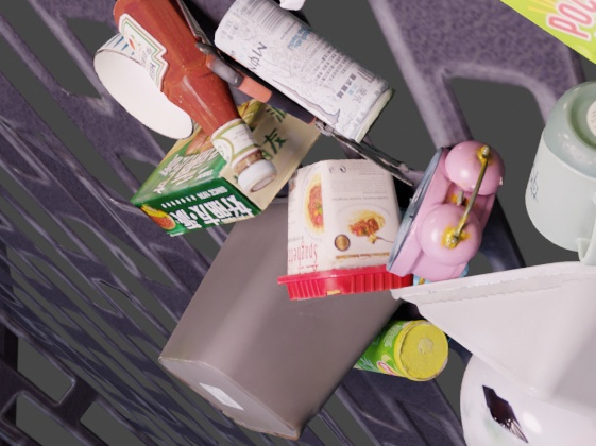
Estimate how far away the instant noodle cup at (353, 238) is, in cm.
92.4
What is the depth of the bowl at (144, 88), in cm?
94.6
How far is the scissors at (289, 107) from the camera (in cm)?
86.3
